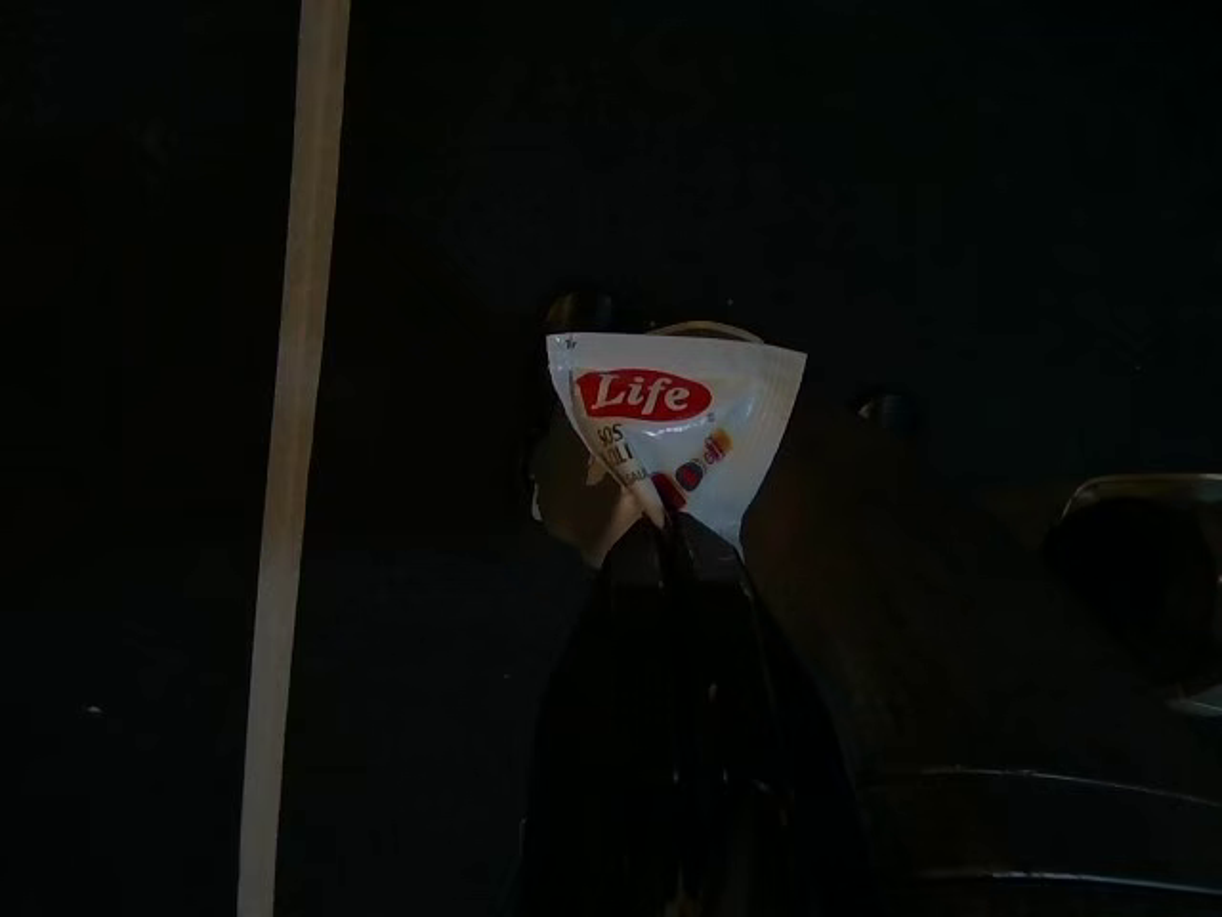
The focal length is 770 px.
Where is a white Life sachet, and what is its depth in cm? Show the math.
Location: (671, 432)
Edge pixels: (549, 366), (775, 453)
Size in the image = √((775 − 549)² + (453 − 366)²) = 242 px
Physical size ≈ 3.9 cm
Depth = focal length × physical size ÷ size in the image = 770 × 3.9 ÷ 242 = 12.4 cm
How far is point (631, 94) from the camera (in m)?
0.547
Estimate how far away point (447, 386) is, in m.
0.569
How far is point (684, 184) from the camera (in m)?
0.568
